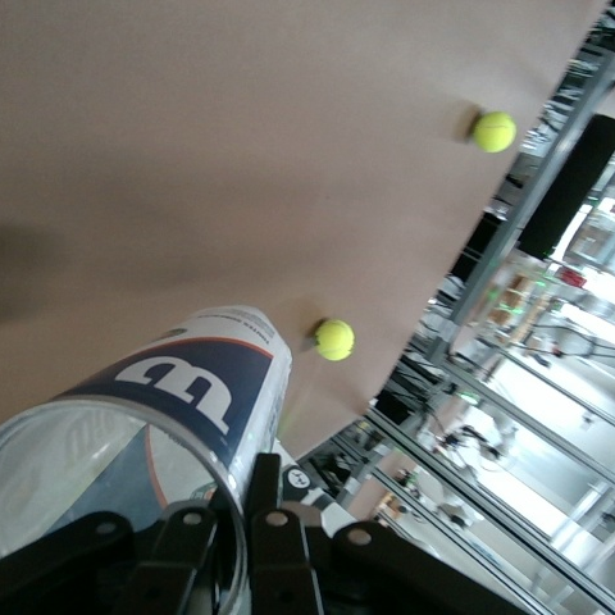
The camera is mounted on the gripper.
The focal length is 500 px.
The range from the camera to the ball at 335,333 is 0.809 metres.
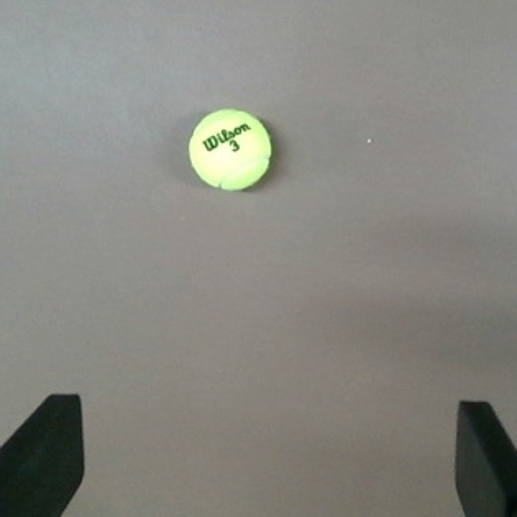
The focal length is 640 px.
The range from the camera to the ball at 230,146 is 0.519 metres.
